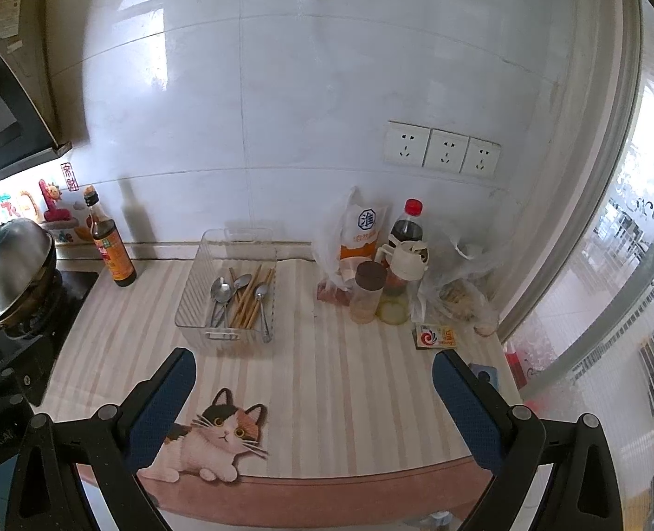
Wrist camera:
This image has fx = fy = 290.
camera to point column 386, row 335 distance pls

54.1 centimetres

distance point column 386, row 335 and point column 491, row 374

23.7 centimetres

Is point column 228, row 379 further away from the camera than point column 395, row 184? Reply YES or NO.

NO

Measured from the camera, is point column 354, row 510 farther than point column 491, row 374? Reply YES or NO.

NO

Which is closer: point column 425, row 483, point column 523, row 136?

Point column 425, row 483

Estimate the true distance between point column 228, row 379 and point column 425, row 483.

37.4 centimetres

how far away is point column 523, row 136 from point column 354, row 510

76.1 centimetres

